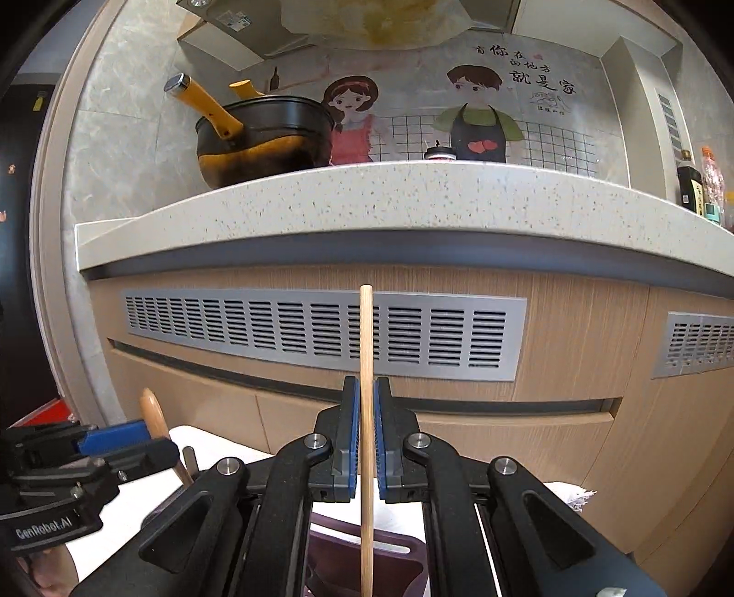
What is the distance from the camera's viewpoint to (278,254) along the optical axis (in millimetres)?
264

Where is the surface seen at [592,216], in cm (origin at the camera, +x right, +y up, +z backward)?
(18.0, 7.6, -16.1)

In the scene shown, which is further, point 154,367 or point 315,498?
point 154,367

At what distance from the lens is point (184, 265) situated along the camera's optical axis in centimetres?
30.2

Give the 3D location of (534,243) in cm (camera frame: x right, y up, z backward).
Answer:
(14.3, 5.7, -20.2)

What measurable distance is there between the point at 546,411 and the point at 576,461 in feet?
0.330

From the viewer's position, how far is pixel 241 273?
28.1 centimetres

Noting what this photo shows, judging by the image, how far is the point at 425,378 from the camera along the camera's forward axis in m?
0.259

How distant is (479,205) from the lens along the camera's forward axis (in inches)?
7.33

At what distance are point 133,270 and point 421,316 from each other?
0.442 m

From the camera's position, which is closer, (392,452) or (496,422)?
(392,452)

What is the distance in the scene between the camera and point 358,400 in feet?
0.356

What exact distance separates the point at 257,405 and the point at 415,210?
294mm

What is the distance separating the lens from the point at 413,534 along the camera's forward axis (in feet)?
0.714

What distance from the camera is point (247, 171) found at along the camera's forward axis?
44.6cm

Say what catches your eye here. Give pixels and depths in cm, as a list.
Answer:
- speckled countertop (390, 202): 20.2 cm
- spoon (155, 418): 11.9 cm
- thin wooden chopstick (366, 331): 13.1 cm

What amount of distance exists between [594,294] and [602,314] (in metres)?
0.022
